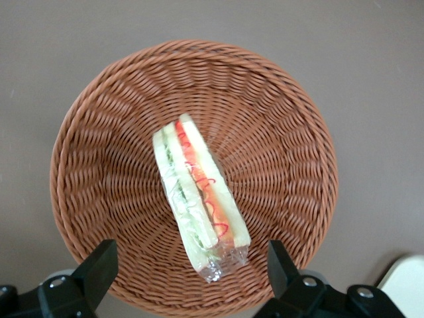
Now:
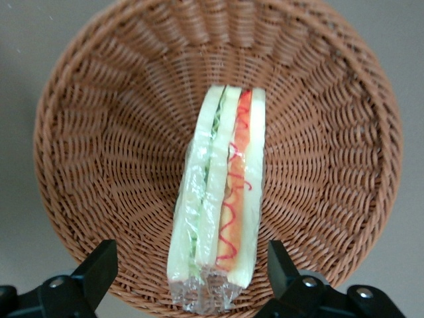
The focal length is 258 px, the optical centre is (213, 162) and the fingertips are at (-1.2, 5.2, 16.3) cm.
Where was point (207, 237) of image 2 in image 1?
[204, 230]
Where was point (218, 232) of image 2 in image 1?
[210, 222]
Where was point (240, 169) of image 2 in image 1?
[200, 174]
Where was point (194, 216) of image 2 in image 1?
[189, 223]
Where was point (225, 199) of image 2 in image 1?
[203, 199]
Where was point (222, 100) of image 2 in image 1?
[165, 138]
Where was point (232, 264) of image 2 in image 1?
[230, 234]
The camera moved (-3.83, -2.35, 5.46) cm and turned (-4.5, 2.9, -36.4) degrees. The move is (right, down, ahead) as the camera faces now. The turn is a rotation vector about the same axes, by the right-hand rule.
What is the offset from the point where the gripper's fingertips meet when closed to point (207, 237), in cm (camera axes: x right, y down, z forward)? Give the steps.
Match in image 1: (204, 230)
Lens distortion: small
Corrected for the turn = (204, 230) rotated by (4.5, -2.9, 36.4) degrees = (160, 188)
Disparity in y = 188 - 237 = -49 px
Pixels from centre = 188 - 162 = 26 px
Depth = (focal length * move down - pixels from centre * move ahead) / disparity = (258 * (-2.35) - 26 * 5.46) / (-49) = (-606.3 - 141.96) / (-49) = -748.26 / (-49) = 15.3 cm
Right of the camera = (x - centre x) * depth / focal length = (207 - 213) * 15.3 / 258 = -0.4 cm
Down from the camera = (y - centre y) * depth / focal length = (237 - 162) * 15.3 / 258 = 4.4 cm
From the fingertips = (right, down, depth) - fingertips = (-0.4, 4.4, 15.3) - (-1.2, 5.2, 16.3) = (0.8, -0.8, -1.0) cm
Between the fingers? yes
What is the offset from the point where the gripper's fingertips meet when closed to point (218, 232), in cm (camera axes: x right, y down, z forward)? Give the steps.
Match in image 1: (210, 222)
Lens distortion: small
Corrected for the turn = (210, 222) rotated by (4.5, -2.9, 36.4) degrees = (169, 185)
Disparity in x = 169 - 218 = -49 px
Pixels from centre = 169 - 213 = -44 px
Depth = (focal length * move right - pixels from centre * move ahead) / disparity = (258 * (-3.83) - (-44) * 5.46) / (-49) = (-988.14 - (-240.24)) / (-49) = -747.9 / (-49) = 15.3 cm
Right of the camera = (x - centre x) * depth / focal length = (218 - 213) * 15.3 / 258 = 0.3 cm
Down from the camera = (y - centre y) * depth / focal length = (232 - 162) * 15.3 / 258 = 4.2 cm
From the fingertips = (right, down, depth) - fingertips = (0.3, 4.2, 15.3) - (-1.2, 5.2, 16.3) = (1.5, -1.0, -1.0) cm
Between the fingers? maybe
